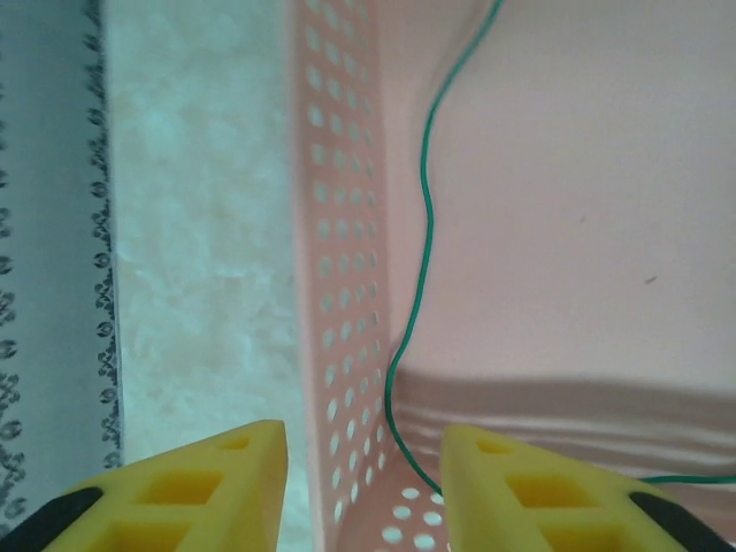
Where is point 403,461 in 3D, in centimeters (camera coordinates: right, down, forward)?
(2.3, 9.8, 24.3)

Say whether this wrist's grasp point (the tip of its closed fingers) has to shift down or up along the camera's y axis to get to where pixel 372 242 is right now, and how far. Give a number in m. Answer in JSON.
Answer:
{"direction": "up", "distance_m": 0.052}

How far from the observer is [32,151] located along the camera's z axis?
32.7cm

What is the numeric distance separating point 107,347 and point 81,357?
0.024 m

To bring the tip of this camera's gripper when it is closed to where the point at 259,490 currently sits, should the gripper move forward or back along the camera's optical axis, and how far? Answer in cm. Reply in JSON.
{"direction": "back", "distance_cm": 2.0}

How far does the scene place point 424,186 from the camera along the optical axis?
9.01 inches

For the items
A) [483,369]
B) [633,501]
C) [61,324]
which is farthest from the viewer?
[61,324]

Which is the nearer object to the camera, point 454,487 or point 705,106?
point 454,487

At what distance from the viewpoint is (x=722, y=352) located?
18.9 centimetres

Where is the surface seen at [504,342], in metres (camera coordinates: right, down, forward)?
(0.071, 0.031, 0.223)

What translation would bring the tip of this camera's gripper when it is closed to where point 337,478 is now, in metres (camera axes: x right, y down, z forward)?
(-0.010, 0.049, 0.094)

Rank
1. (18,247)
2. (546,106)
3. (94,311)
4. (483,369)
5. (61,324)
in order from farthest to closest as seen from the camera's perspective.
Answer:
(94,311)
(61,324)
(18,247)
(483,369)
(546,106)

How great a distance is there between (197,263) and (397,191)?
0.475ft

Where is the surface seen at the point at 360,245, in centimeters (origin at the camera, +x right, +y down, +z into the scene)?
(0.0, -1.6, 20.9)

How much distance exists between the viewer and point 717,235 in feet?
0.608

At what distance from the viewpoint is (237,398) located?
294 mm

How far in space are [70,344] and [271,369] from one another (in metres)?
0.195

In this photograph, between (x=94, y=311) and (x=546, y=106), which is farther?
(x=94, y=311)

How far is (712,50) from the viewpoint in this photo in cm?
18.0

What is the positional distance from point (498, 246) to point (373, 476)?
12.8cm

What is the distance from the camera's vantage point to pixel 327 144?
0.185 meters

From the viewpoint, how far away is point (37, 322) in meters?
0.336

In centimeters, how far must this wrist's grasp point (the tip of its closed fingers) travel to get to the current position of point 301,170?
10.8

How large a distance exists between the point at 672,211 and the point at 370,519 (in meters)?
0.186

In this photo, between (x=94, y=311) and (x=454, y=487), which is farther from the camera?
(x=94, y=311)

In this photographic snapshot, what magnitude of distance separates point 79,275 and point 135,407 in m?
0.120

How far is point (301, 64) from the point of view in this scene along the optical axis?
169mm
